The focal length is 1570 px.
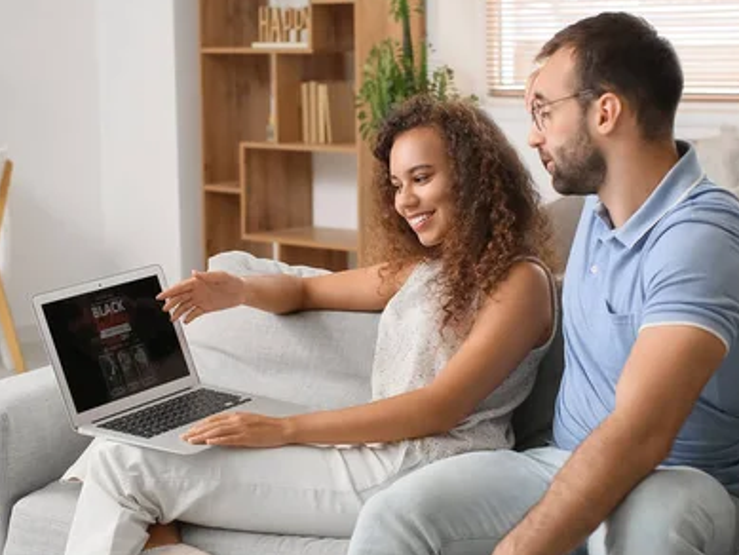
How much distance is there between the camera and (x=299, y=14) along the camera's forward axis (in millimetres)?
5889

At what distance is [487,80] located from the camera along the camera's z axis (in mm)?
5598

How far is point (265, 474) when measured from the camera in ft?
7.79

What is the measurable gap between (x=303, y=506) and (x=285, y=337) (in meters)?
0.50

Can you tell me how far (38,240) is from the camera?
6.25 m

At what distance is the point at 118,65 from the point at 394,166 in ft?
13.0

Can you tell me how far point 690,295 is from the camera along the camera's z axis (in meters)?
2.05

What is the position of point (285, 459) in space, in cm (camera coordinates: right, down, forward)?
(-13, 28, 239)

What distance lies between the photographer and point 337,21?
593cm

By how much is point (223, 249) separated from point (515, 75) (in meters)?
1.46

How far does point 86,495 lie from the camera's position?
7.80ft

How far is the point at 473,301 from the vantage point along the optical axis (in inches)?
96.8

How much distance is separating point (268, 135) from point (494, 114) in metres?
1.07

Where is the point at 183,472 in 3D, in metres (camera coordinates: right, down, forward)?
(-0.28, 0.29, 2.37)

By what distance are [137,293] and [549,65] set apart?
0.80 metres

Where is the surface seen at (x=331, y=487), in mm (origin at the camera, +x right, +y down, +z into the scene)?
(-57, 316, 2369)

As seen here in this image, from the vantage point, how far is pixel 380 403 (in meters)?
2.39

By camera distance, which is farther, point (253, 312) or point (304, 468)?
point (253, 312)

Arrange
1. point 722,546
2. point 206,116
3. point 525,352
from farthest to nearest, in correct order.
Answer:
point 206,116
point 525,352
point 722,546

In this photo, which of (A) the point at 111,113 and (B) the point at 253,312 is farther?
(A) the point at 111,113

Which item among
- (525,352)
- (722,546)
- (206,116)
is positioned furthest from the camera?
(206,116)

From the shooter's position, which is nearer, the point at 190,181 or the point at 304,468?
the point at 304,468

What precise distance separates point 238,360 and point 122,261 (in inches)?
148
